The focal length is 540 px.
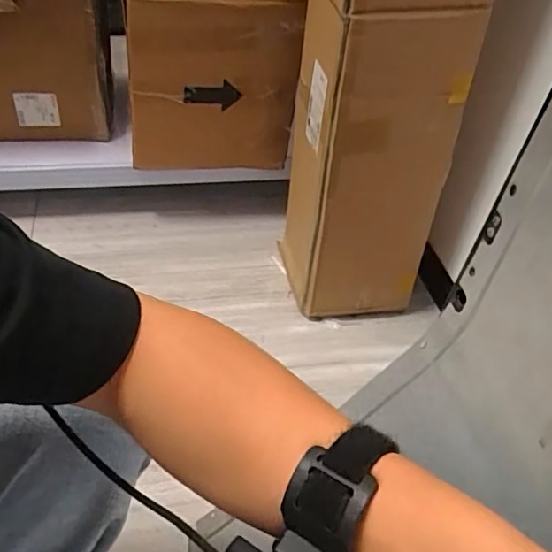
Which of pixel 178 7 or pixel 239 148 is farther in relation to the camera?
pixel 239 148

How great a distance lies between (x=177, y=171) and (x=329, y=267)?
14.41 inches

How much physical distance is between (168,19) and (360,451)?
0.794 metres

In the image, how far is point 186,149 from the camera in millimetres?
1026

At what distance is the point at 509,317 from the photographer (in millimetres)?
366

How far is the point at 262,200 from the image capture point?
48.28 inches

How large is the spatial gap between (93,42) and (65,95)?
0.386ft

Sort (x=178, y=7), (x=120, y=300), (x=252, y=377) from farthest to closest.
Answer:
(x=178, y=7) → (x=120, y=300) → (x=252, y=377)

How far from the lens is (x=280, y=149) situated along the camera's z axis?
104.7cm

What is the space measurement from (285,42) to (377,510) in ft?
2.711

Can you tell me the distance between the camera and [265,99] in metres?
0.948

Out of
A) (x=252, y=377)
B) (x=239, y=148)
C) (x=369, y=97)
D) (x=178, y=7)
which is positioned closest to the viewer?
(x=252, y=377)

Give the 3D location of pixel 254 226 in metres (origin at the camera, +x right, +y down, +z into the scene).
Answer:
(-0.047, -0.109, 1.164)

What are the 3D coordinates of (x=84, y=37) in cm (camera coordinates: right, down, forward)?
(-34.8, -43.3, 93.3)

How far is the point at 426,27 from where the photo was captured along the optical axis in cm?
67.2

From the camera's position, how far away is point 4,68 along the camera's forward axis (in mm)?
957

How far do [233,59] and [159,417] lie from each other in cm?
75.6

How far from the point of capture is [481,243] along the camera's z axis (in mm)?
392

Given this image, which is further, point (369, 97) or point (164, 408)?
point (369, 97)

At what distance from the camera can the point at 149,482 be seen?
0.773 metres

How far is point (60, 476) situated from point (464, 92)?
650 mm

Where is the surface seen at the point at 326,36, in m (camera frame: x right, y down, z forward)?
(0.082, -0.384, 0.849)

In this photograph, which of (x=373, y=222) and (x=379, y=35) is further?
(x=373, y=222)
